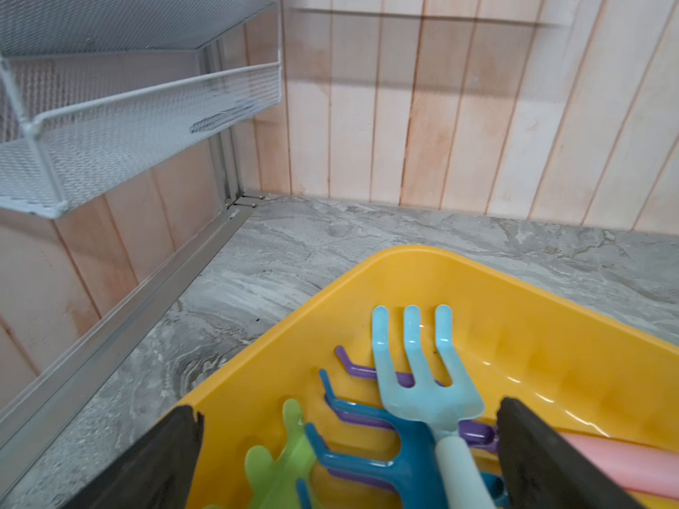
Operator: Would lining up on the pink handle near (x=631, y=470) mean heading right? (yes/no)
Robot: Yes
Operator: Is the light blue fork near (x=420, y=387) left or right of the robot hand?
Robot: Right
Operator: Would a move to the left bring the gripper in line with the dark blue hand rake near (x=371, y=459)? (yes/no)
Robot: No
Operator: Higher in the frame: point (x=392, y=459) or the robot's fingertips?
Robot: The robot's fingertips
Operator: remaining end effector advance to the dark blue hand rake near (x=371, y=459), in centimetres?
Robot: 4.6 centimetres
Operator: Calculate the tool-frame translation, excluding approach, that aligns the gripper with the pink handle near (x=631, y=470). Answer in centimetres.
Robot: Right 15.3 centimetres / down 9.1 centimetres
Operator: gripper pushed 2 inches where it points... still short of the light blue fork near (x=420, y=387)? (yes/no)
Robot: Yes
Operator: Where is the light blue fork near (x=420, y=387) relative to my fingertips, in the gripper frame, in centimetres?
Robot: Right 5.0 centimetres / down 9.2 centimetres / forward 8.3 centimetres
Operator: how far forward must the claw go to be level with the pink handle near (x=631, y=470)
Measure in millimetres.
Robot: 33 millimetres
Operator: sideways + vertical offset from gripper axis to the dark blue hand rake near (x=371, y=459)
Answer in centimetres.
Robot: Right 1.5 centimetres / down 10.2 centimetres
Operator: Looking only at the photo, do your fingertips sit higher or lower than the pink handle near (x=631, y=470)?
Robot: Higher
